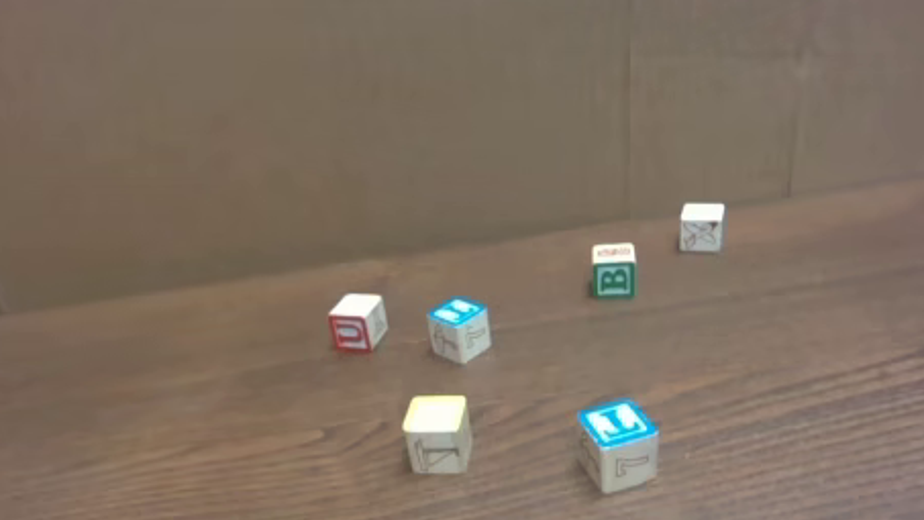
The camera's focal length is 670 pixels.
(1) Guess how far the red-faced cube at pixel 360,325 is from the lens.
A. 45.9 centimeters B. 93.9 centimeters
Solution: A
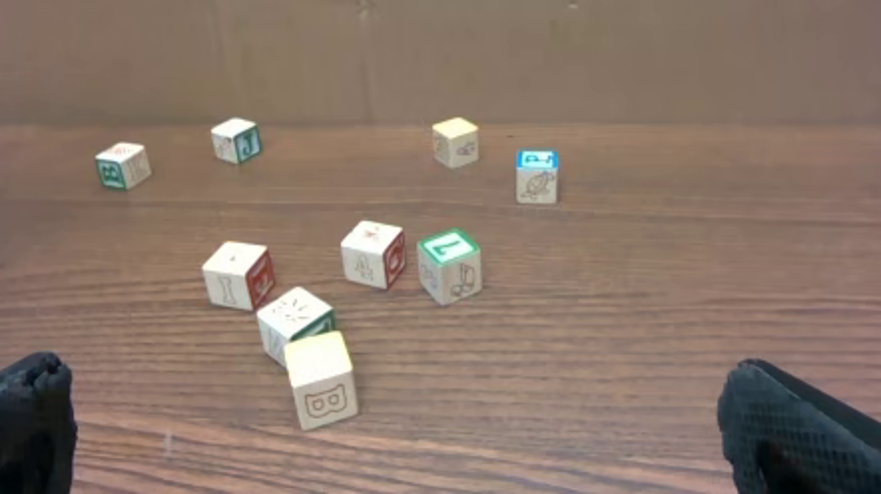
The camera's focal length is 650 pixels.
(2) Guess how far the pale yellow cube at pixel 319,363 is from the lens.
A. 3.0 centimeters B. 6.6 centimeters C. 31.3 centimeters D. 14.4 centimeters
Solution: C
